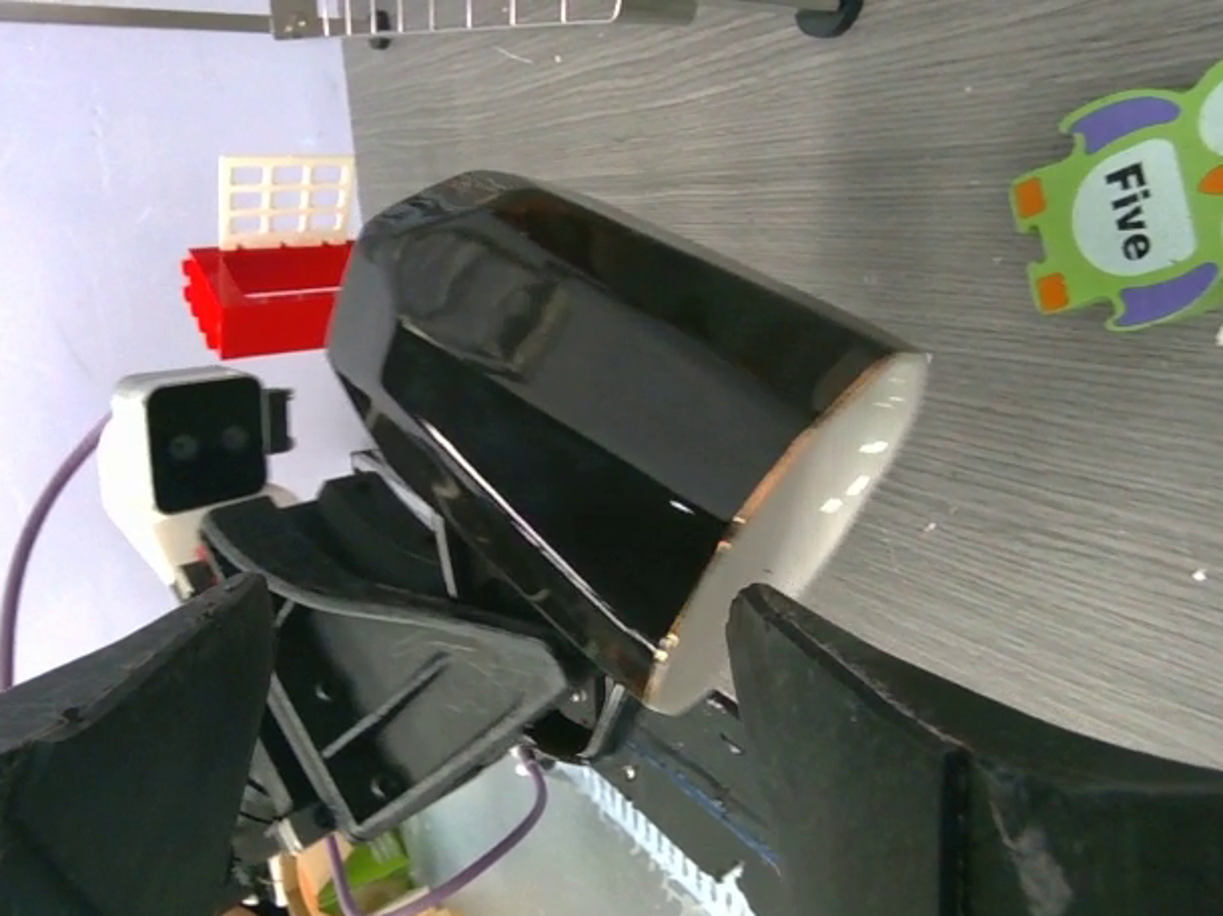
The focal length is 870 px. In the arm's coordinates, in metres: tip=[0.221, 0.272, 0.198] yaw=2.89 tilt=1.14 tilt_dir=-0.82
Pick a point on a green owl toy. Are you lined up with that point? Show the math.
Green owl toy: pixel (1209, 191)
Where the gripper would land if it went straight down: (566, 579)
Gap right in the image ≈ 0.017 m
Gap up in the image ≈ 0.065 m
Image right, in the arm's axes = (cos(yaw), sin(yaw)) = (cos(2.89), sin(2.89)) = (-0.969, 0.249)
Image up, in the arm's axes = (-sin(yaw), cos(yaw)) = (-0.249, -0.969)
Move = gap right × image right + gap up × image up = 0.017 × (-0.969, 0.249) + 0.065 × (-0.249, -0.969) = (-0.033, -0.059) m
New position = tip + move = (0.221, 0.272) + (-0.033, -0.059) = (0.188, 0.213) m
Distance to move = √((-0.033)² + (-0.059)²) = 0.068 m
Lined up (within 0.02 m)? 0.068 ≥ 0.02, so no
